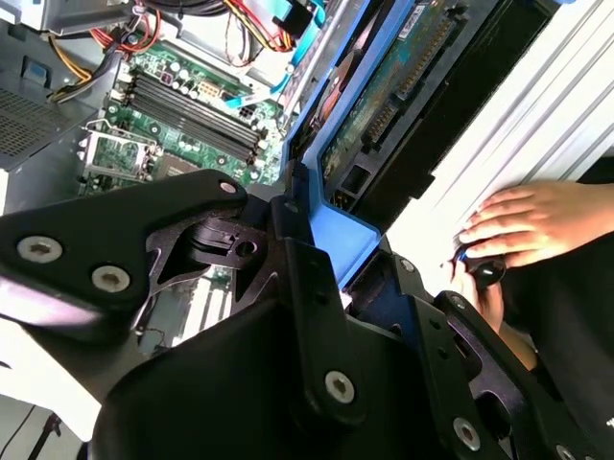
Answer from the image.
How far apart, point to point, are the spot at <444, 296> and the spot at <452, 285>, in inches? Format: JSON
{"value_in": 16.0}
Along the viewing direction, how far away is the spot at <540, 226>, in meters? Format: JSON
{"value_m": 0.434}
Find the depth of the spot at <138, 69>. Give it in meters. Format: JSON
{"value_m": 0.359}
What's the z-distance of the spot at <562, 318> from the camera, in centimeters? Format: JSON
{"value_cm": 58.1}
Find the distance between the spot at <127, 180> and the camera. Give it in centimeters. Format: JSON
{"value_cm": 42.1}
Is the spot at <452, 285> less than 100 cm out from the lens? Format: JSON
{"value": true}
